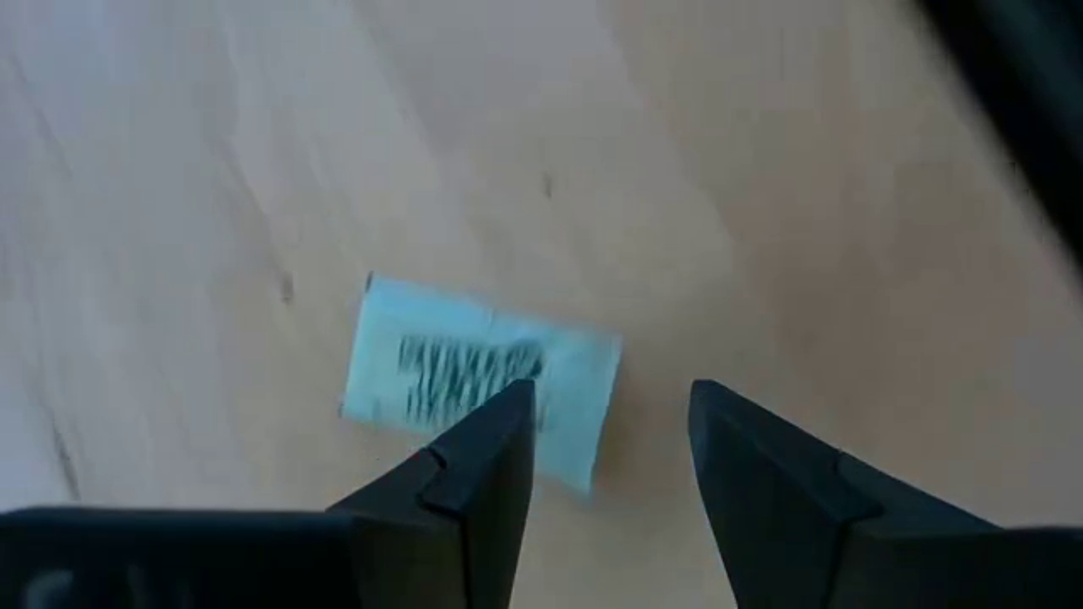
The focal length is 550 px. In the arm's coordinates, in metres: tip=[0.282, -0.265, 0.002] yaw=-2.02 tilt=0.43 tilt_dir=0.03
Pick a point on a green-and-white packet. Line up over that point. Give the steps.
Green-and-white packet: at (479, 373)
Going straight down, the gripper lands at: (602, 398)
Offset right in the picture ≈ -0.028 m
Offset up in the picture ≈ 0.005 m
Picture right, in the arm's axes = (cos(yaw), sin(yaw)) = (cos(-2.02), sin(-2.02)) = (-0.434, -0.901)
Picture up, in the arm's axes = (-sin(yaw), cos(yaw)) = (0.901, -0.434)
Move = offset right · picture right + offset up · picture up = -0.028 · (-0.434, -0.901) + 0.005 · (0.901, -0.434) = (0.017, 0.023) m
Target = tip + move = (0.282, -0.265) + (0.017, 0.023) = (0.299, -0.242) m
Distance to move = √(0.017² + 0.023²) = 0.029 m
Lined up to begin with (within 0.02 m)? 0.029 ≥ 0.02, so no
